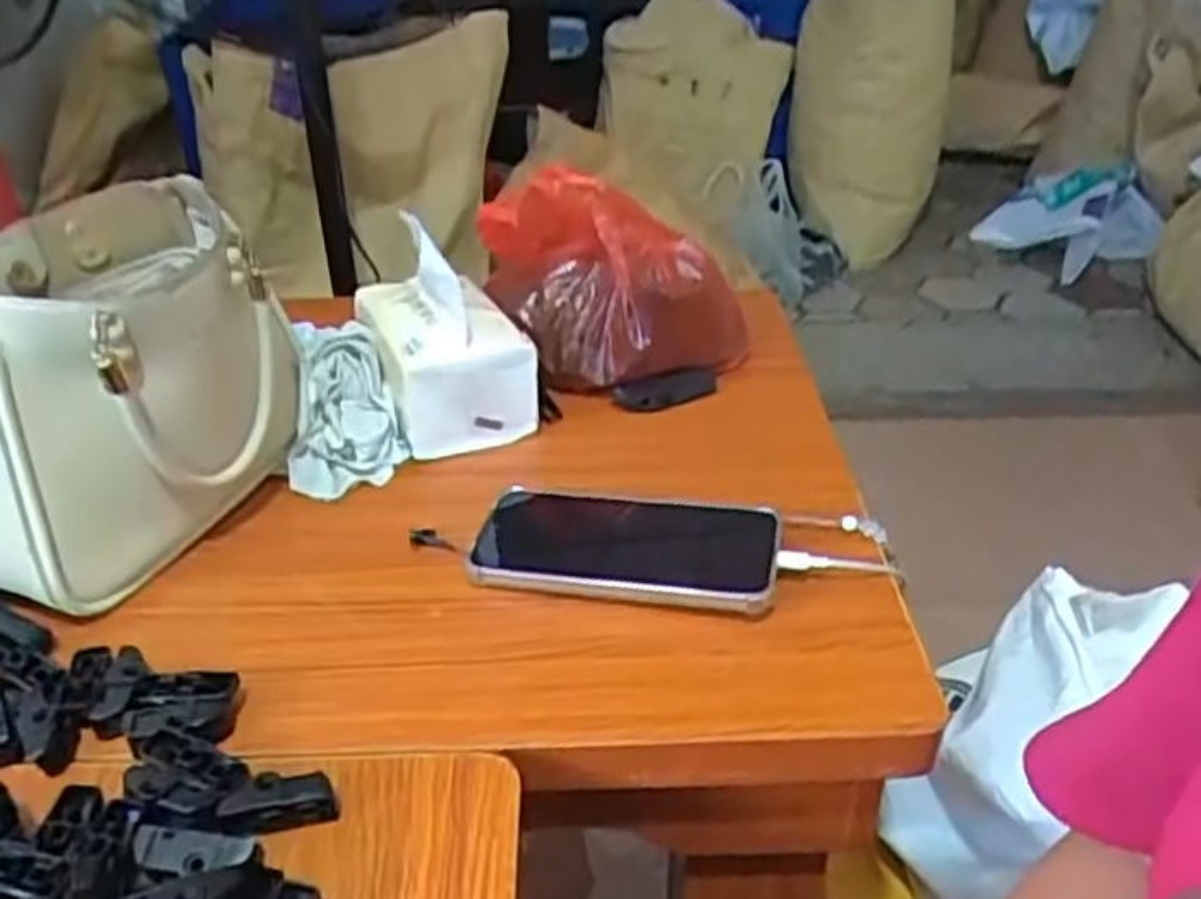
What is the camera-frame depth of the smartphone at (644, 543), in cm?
59.2
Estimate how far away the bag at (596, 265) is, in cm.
74.0
